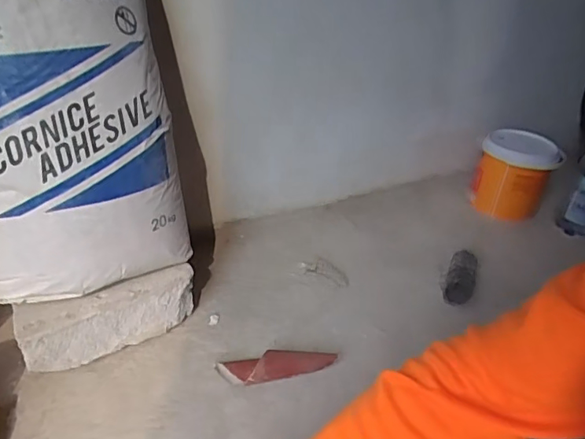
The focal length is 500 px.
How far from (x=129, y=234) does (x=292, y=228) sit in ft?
1.431

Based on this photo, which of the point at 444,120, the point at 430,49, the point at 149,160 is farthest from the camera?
the point at 444,120

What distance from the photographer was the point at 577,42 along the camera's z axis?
120.9 cm

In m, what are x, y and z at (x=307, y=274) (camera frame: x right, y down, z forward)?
(0.027, 0.103, 0.927)

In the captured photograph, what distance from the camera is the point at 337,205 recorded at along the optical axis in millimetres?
1111

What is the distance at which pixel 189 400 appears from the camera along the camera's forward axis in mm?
684

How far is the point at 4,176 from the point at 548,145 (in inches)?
41.18

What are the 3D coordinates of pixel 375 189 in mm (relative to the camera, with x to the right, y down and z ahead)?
(194, -71, 1166)

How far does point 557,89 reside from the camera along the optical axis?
1273mm

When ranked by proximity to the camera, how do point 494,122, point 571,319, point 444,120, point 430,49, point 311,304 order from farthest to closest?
1. point 494,122
2. point 444,120
3. point 430,49
4. point 311,304
5. point 571,319

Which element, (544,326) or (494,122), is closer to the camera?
(544,326)

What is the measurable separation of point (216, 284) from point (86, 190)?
0.345 metres

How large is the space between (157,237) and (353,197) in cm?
55.7

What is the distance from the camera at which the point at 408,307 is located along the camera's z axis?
2.902 feet

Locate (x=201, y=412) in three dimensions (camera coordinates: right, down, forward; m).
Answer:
(-0.122, 0.260, 0.670)

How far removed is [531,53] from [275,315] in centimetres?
87.2

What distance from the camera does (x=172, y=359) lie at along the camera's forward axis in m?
0.739

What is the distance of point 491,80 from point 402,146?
0.265 metres

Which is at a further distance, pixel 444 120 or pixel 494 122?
pixel 494 122

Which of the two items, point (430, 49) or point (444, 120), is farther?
point (444, 120)

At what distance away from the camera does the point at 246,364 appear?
73.5 centimetres

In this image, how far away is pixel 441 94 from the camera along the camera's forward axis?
3.525 feet

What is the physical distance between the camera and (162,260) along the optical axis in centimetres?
71.1
